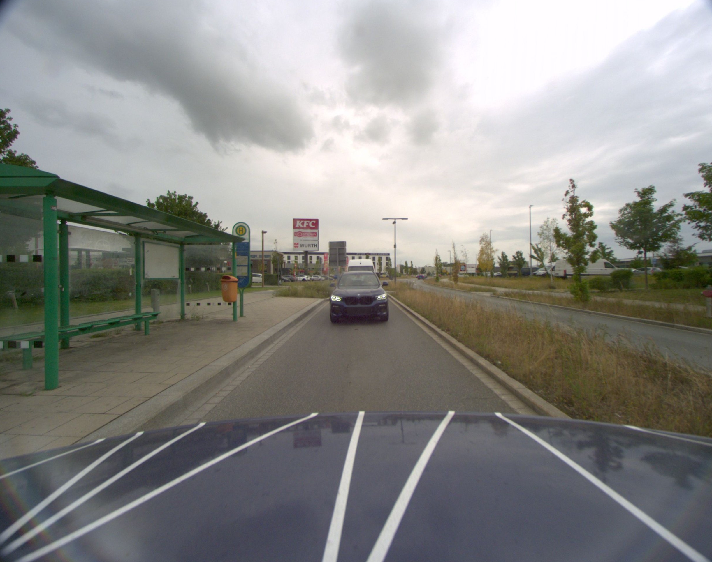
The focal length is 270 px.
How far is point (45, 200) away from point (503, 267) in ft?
175

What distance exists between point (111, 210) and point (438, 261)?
1615 inches

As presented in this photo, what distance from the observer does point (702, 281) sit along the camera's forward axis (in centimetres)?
1602

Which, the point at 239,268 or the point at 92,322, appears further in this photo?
the point at 239,268

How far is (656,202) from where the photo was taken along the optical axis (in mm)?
15669

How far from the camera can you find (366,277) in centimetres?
976

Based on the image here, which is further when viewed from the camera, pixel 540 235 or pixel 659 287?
pixel 540 235

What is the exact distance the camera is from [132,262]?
6074mm

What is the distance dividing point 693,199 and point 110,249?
71.8ft

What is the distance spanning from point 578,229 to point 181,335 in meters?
16.3

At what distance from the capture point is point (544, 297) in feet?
53.4

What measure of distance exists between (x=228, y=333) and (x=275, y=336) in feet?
4.17

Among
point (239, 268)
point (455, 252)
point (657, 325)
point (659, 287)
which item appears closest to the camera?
point (657, 325)

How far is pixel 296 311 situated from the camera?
1096cm

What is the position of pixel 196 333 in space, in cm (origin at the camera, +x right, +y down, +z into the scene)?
(-394, 130, 669)

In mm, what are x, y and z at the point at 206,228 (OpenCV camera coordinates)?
(-9878, -3513, 17881)

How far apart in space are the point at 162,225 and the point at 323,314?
721 cm

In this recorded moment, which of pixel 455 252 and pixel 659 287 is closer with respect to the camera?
pixel 659 287

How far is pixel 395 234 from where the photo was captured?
2648 cm

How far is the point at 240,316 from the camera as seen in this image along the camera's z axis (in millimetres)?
9289

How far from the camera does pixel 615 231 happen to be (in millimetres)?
17136

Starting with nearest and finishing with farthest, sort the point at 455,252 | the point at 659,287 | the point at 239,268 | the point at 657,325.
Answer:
the point at 657,325, the point at 659,287, the point at 455,252, the point at 239,268

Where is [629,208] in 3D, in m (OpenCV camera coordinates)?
(17.10, -4.52, 16.11)
